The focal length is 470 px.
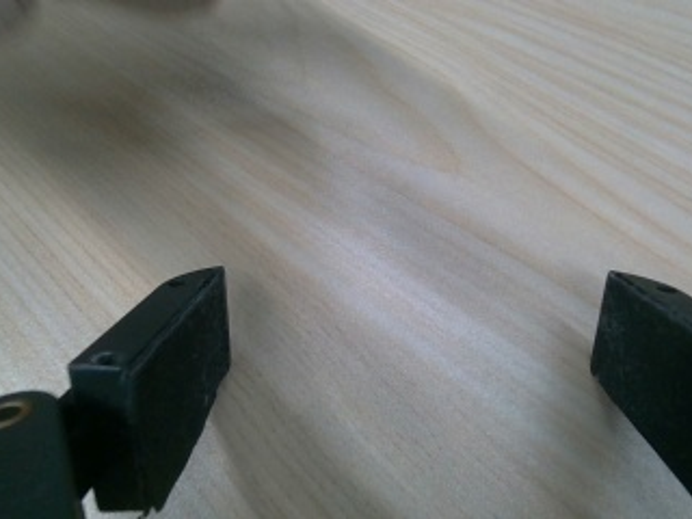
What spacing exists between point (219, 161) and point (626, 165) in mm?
113

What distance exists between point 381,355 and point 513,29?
0.122 m

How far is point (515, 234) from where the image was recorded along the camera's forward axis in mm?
118

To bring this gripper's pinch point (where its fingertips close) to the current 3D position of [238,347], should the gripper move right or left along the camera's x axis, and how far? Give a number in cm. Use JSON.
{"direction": "left", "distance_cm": 3.7}

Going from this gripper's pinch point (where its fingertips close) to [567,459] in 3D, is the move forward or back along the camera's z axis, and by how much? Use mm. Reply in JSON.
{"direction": "back", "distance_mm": 20}

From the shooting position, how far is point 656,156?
0.420 feet

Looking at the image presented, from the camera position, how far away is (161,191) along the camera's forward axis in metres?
0.128

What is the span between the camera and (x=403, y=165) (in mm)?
130

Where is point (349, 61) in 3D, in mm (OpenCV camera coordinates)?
(1, -64, 151)

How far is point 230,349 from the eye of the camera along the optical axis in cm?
10.6

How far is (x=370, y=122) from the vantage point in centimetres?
13.8

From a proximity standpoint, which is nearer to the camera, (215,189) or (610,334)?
(610,334)

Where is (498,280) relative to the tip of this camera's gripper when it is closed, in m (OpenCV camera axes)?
(0.023, -0.001, 0.000)

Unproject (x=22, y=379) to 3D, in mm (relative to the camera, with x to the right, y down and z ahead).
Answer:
(-71, 26, 105)

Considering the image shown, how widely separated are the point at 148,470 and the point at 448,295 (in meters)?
0.072

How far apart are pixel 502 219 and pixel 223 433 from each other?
8.3cm

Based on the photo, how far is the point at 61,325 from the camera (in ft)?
0.363

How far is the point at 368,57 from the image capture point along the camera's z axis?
0.496 ft

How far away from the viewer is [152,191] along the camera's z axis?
128mm

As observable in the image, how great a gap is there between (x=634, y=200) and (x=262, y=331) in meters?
0.102

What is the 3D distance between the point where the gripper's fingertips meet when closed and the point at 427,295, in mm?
6

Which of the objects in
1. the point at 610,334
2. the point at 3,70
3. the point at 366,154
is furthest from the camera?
the point at 3,70

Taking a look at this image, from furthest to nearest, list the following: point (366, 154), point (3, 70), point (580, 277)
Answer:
point (3, 70) → point (366, 154) → point (580, 277)

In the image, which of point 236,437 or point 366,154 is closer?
point 236,437

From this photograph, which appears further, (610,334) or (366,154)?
(366,154)

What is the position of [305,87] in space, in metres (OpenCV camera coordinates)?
(-0.012, -0.053, 0.145)

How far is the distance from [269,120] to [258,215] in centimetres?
3.4
